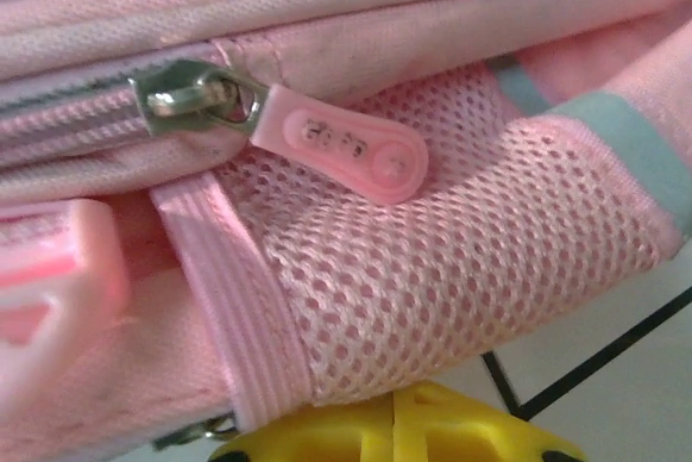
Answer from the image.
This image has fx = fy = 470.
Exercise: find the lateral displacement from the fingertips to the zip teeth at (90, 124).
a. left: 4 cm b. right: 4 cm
a
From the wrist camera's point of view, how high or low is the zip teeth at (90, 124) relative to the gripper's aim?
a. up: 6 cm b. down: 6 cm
a
